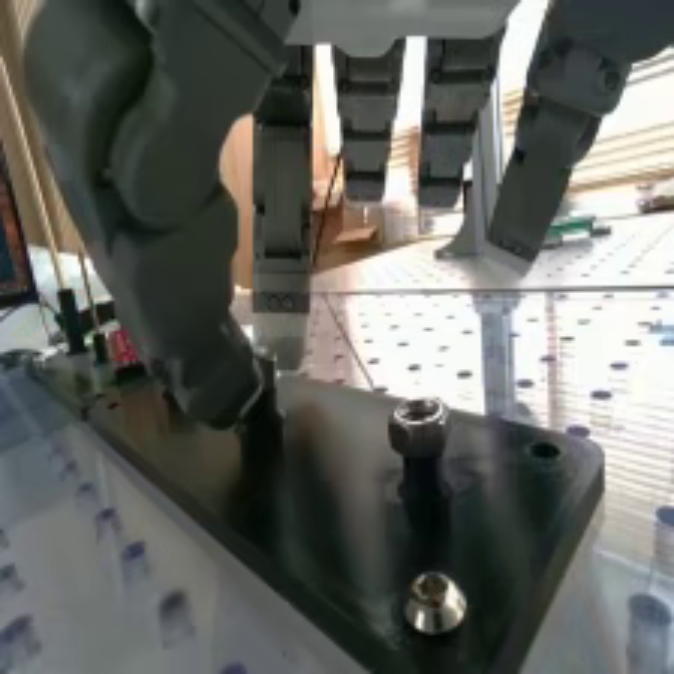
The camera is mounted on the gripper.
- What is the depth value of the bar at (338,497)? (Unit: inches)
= 3.9
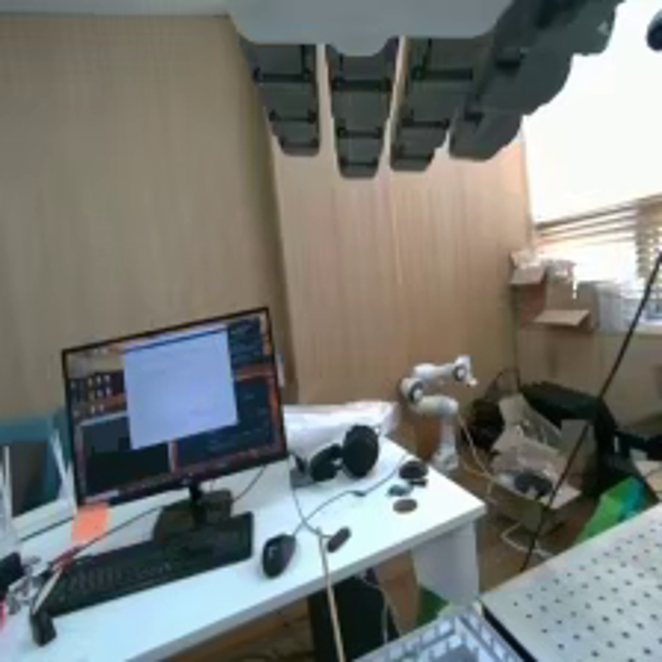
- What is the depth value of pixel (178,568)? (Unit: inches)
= 33.8
